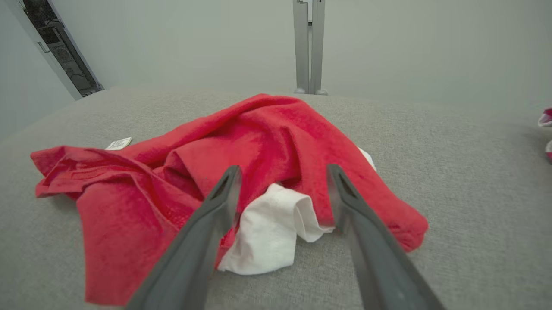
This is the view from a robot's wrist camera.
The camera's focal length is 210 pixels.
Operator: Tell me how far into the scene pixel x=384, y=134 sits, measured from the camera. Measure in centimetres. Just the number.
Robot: 25.2
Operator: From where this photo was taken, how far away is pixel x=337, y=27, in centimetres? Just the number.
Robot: 53.1
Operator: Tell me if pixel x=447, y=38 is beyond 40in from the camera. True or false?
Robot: False
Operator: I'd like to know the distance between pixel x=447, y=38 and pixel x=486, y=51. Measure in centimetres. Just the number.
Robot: 9.0
